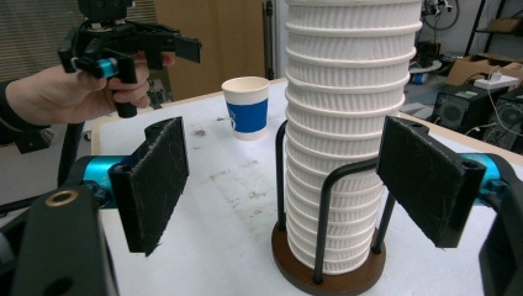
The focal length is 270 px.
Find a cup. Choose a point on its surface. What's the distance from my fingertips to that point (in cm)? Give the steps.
Where the fingertips would meet: pixel (282, 163), depth ≈ 11.2 cm
Cup: pixel (249, 100), depth ≈ 42.9 cm
Ahead = object depth - fingertip depth = 42.9 - 11.2 = 31.7 cm
Right of the fingertips ≈ -2.7 cm
Down from the fingertips ≈ -8.2 cm
Total distance = √(ahead² + right² + down²) = √(31.7² + (-2.7)² + (-8.2)²) = 32.9 cm
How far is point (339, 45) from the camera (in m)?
0.140
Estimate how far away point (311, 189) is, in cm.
19.0
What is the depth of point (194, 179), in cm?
37.5
